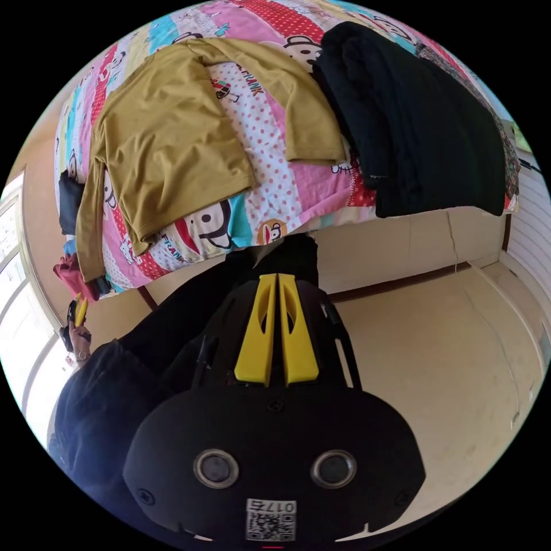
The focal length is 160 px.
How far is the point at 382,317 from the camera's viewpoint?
2.472ft

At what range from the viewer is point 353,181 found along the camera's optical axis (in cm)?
21.8

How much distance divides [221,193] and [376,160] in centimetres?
24.0

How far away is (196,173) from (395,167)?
0.31 meters

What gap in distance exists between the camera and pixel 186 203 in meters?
0.25

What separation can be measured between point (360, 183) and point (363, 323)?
75.7 cm

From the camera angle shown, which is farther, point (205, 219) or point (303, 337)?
point (205, 219)

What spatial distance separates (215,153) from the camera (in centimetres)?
20.8

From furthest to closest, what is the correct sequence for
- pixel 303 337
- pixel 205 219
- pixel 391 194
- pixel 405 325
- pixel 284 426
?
pixel 405 325, pixel 205 219, pixel 391 194, pixel 303 337, pixel 284 426

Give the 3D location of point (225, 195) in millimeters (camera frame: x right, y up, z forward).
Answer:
(-85, 147, 241)

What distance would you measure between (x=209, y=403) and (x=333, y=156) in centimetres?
28.4

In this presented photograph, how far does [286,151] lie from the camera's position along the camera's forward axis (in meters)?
0.19

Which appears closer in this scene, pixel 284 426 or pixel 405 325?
pixel 284 426

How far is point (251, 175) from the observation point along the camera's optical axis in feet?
0.74

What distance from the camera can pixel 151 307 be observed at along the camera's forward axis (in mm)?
1177

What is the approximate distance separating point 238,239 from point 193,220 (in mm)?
101

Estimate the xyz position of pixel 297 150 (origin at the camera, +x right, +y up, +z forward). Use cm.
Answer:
(2.9, 18.6, 18.2)

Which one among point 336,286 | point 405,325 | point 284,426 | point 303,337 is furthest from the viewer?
point 336,286

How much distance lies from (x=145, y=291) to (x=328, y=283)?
1480 mm

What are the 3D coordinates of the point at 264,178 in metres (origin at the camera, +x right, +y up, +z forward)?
(-0.019, 0.170, 0.232)

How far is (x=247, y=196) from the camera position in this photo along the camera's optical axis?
24.8cm

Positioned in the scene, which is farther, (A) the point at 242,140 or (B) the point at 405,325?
(B) the point at 405,325

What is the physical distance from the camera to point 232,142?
20.3cm
